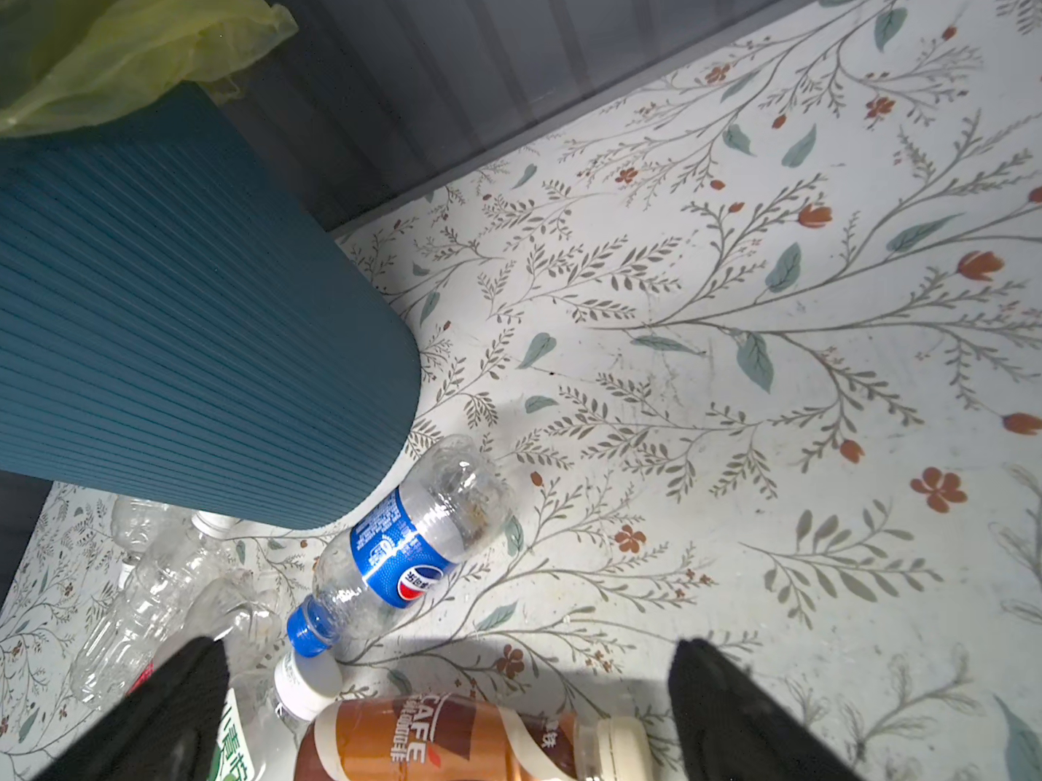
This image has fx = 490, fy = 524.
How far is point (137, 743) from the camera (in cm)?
6.9
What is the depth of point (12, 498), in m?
0.701
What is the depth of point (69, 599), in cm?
53.5
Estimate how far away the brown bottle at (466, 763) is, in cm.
22.5
